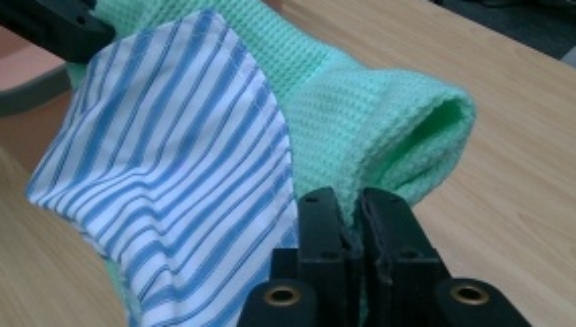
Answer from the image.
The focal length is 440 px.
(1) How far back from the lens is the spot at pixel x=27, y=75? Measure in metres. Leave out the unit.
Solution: 0.405
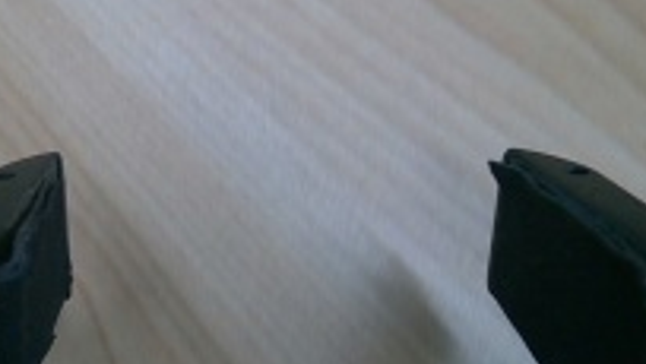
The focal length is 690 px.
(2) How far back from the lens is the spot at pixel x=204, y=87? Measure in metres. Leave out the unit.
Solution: 0.128
